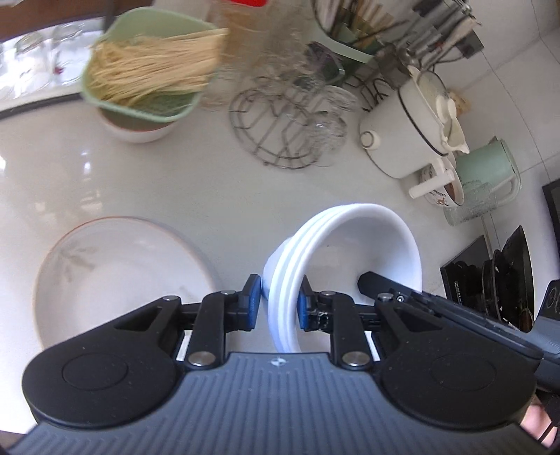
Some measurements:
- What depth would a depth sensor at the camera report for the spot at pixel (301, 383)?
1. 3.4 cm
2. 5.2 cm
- 2. 5.2 cm
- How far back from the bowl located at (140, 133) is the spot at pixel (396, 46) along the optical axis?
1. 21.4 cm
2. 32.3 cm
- 1. 21.4 cm
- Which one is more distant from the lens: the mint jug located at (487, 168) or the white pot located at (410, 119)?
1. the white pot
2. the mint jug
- 2. the mint jug
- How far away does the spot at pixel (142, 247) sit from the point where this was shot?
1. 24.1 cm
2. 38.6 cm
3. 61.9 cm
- 1. 24.1 cm
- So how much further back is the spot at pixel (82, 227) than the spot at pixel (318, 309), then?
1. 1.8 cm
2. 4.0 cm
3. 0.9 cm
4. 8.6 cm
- 4. 8.6 cm
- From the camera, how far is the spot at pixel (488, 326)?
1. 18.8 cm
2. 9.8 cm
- 2. 9.8 cm
